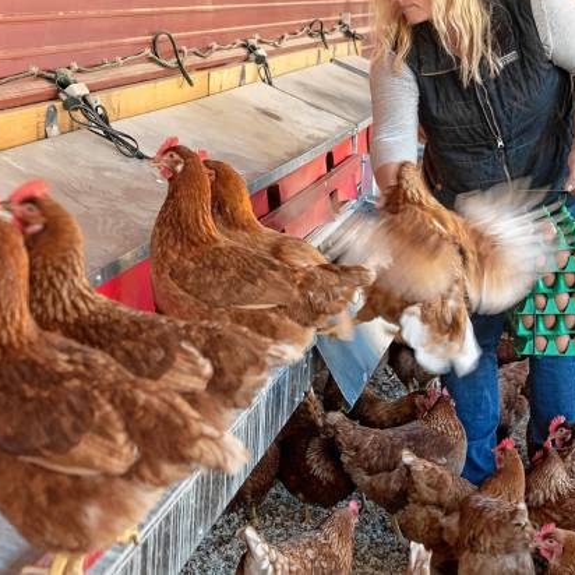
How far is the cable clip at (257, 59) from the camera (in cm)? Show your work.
Edge pixels: (249, 38), (271, 85)
True size ≈ 26.3 cm
Size in pixels = √((271 - 249)² + (85 - 38)²) = 52 px
Focal length ≈ 1120 px
Distance = focal length · true size / size in pixels = 1120 · 26.3 / 52 = 566.5 cm
